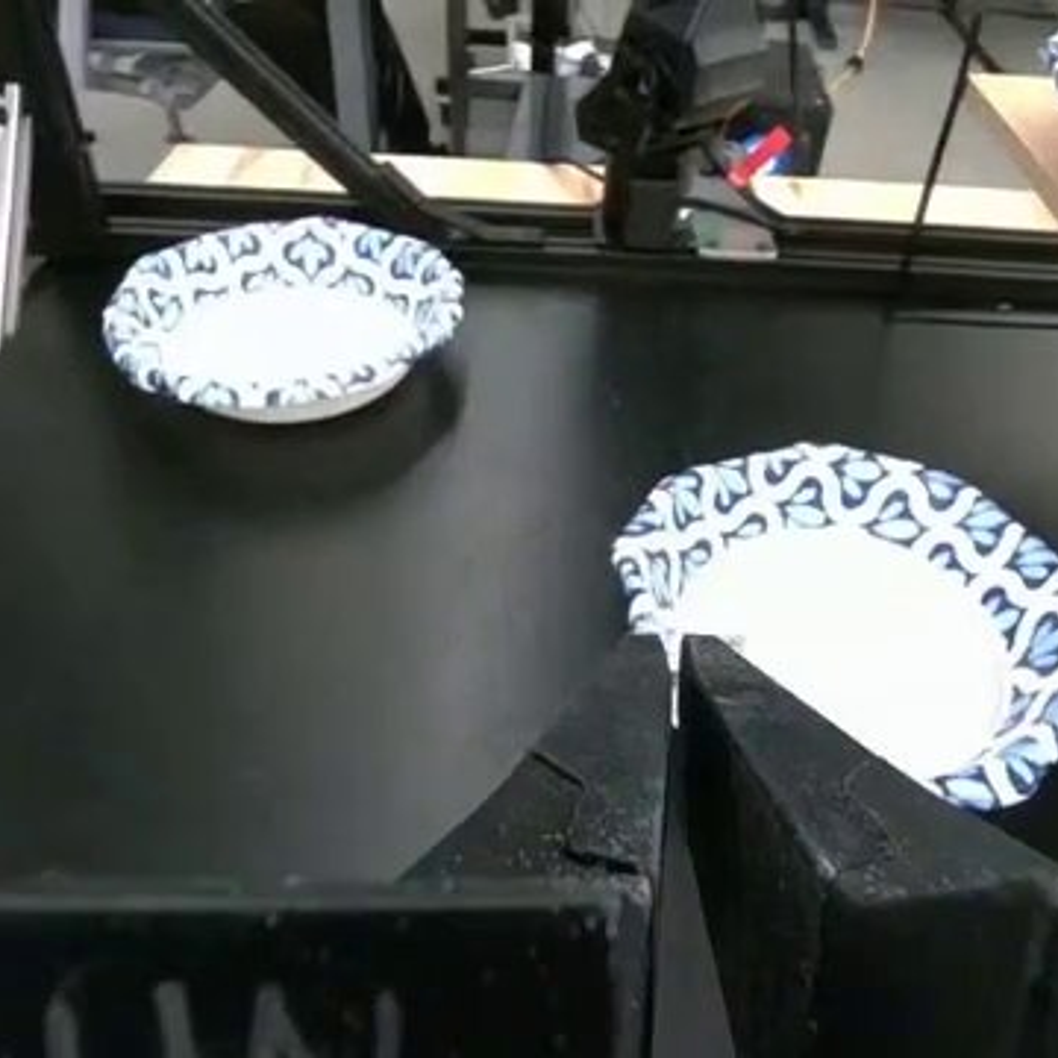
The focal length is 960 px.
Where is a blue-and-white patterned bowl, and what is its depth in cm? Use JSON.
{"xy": [274, 318], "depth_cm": 55.2}
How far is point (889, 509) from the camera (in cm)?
42.1
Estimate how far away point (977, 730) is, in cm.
35.5
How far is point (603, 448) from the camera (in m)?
0.485
